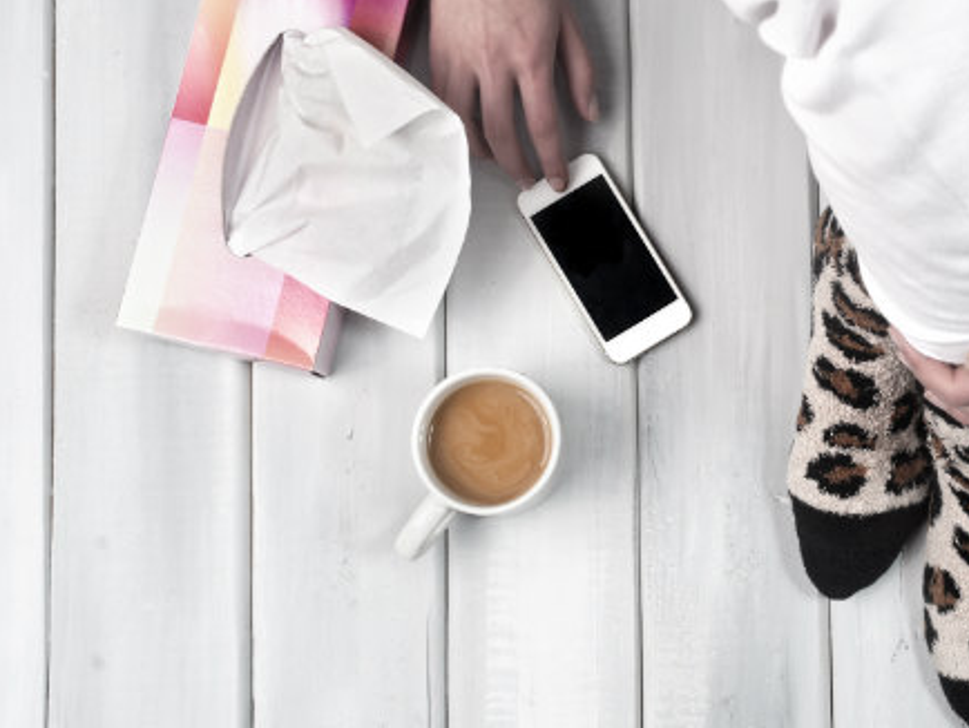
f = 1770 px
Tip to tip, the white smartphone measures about 4.8 in.
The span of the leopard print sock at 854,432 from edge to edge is 2.9 in.
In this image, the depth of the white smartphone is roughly 42.9 in.
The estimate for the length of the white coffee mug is 5.0 in.
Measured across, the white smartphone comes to 2.3 in.
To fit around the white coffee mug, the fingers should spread 3.2 in.
